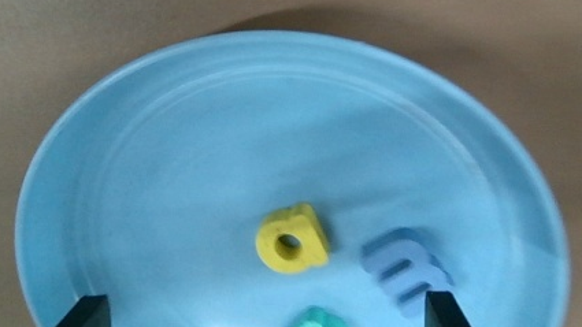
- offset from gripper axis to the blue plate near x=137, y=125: 0.049 metres left, then 0.052 metres up
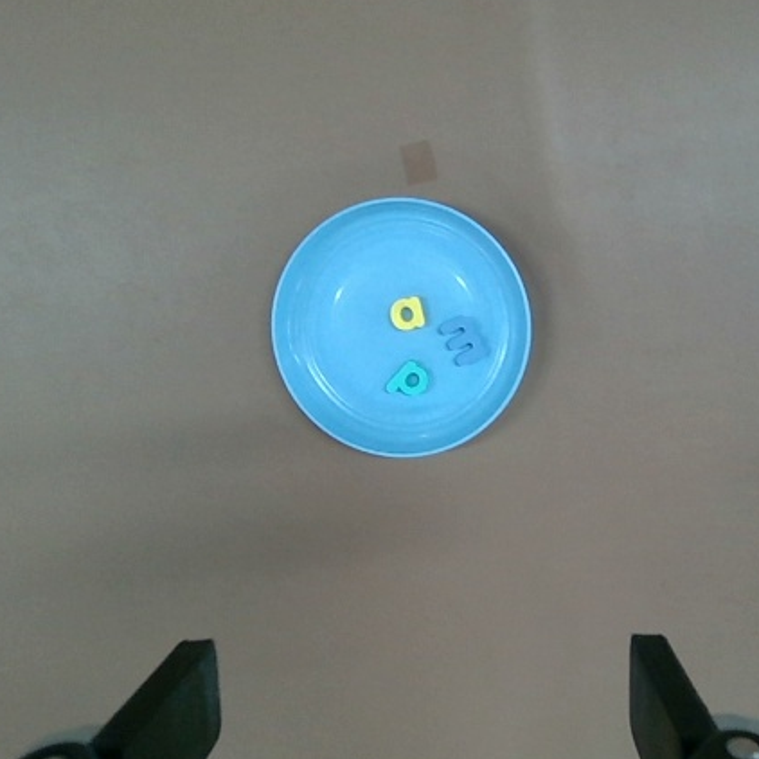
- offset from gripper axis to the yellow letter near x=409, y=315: 0.039 metres left, then 0.084 metres up
